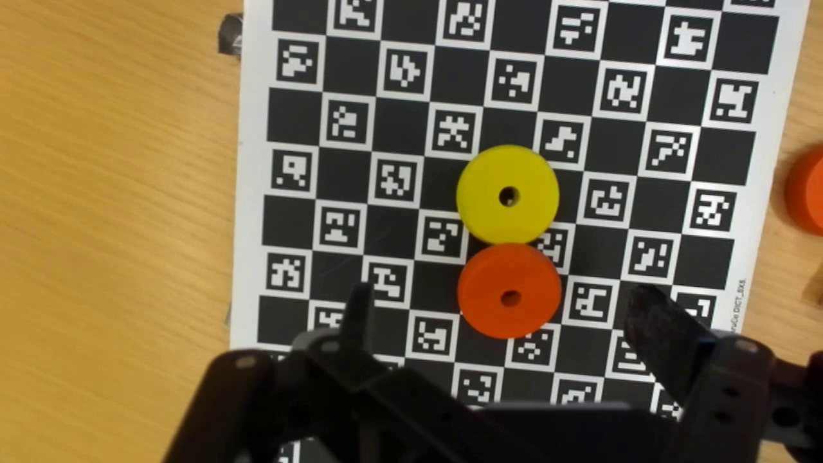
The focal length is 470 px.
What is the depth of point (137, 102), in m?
0.202
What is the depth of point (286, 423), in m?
0.112
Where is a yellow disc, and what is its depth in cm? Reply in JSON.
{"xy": [496, 218], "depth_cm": 16.9}
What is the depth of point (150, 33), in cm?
19.7
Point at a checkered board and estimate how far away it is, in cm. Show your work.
Position in the image: (402, 122)
Edges: (237, 186), (765, 208)
Size in pixels = √((765 − 237)² + (208 − 186)²) = 528 px
Actual size ≈ 19.8 cm
Depth = focal length × actual size ÷ size in pixels = 470 × 19.8 ÷ 528 = 17.6 cm
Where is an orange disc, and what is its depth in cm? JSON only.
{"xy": [508, 276], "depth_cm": 16.6}
